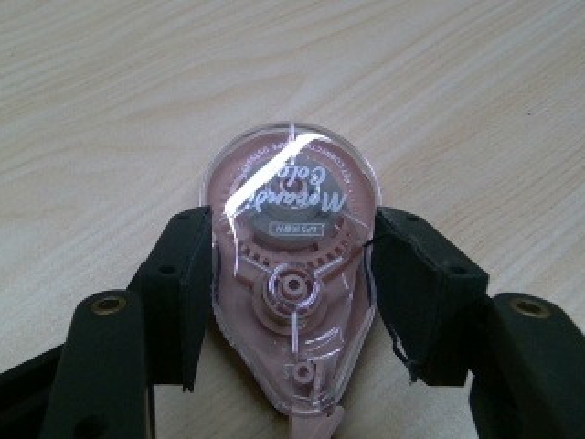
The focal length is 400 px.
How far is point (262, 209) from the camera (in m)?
0.10
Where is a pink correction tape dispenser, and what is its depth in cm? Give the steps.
Pixel: (289, 192)
Opposite edges: (214, 280), (372, 280)
Size in pixels = 372 - 214 = 158 px
Physical size ≈ 3.8 cm
Distance = focal length * physical size / size in pixels = 400 * 3.8 / 158 = 9.6 cm
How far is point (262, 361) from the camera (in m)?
0.09
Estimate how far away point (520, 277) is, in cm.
11.4
